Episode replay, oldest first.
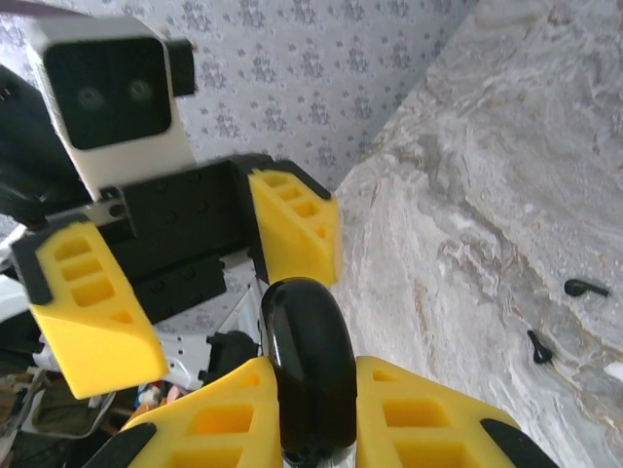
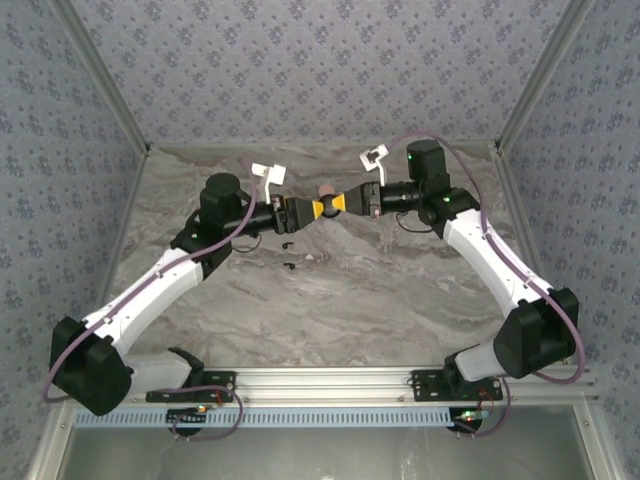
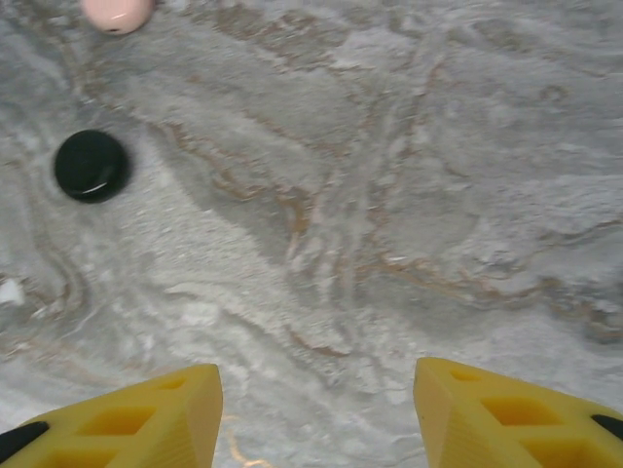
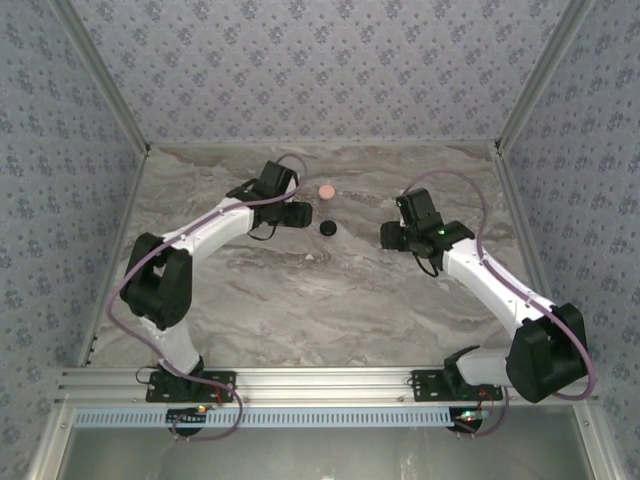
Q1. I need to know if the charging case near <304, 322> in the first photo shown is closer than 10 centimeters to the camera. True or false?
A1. true

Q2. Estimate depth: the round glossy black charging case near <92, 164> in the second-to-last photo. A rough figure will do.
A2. 24 centimeters

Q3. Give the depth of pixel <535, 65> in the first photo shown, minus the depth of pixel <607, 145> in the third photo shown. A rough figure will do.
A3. 25 centimeters

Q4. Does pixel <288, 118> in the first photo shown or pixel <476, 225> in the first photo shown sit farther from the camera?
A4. pixel <288, 118> in the first photo shown

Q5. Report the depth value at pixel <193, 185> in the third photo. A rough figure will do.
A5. 25 centimeters

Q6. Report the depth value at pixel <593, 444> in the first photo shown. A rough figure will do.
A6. 28 centimeters

